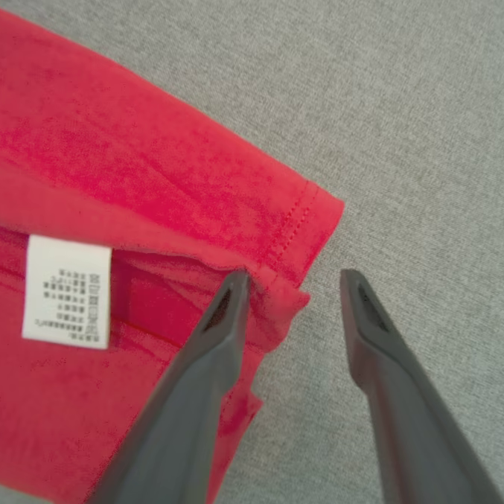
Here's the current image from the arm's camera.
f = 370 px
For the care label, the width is 3 cm.
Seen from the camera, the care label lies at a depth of 12 cm.
